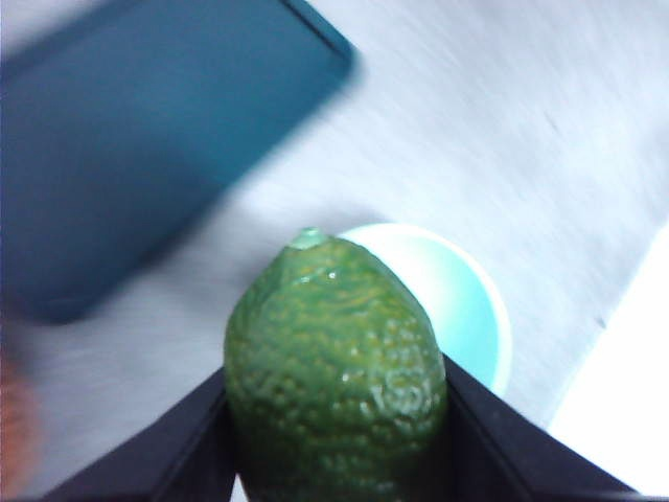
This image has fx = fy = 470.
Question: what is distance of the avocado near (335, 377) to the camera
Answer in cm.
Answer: 8.1

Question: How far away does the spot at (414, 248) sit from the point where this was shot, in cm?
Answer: 28.4

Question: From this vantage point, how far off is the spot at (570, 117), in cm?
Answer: 38.1

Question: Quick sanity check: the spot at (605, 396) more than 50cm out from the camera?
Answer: No

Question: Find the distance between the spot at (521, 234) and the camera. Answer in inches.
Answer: 13.5

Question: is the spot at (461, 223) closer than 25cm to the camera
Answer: No

